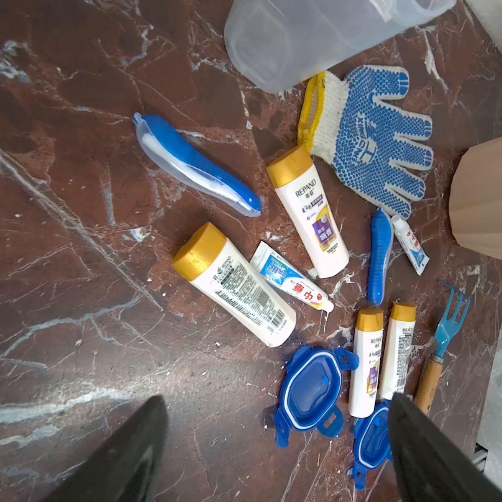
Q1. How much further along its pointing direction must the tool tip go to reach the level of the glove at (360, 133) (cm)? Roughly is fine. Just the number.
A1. 25

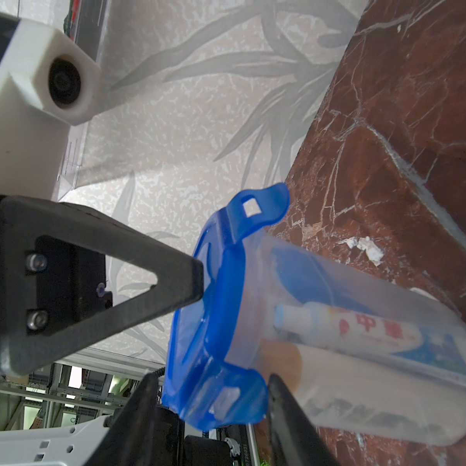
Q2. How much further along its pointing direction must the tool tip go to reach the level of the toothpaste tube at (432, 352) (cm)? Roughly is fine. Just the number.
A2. 2

